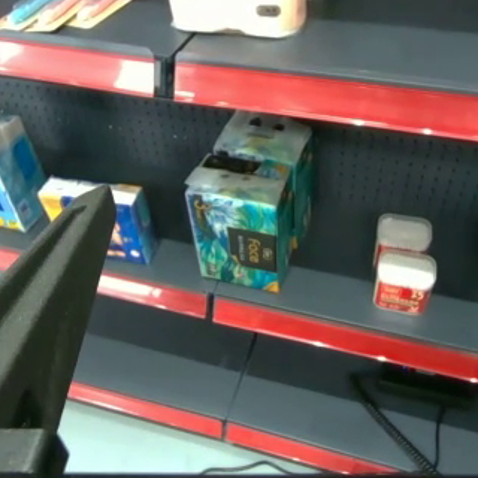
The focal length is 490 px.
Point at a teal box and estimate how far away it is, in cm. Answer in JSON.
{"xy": [236, 188], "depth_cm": 66.0}
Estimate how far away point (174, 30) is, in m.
0.554
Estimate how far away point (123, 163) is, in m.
0.978
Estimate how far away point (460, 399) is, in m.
0.975
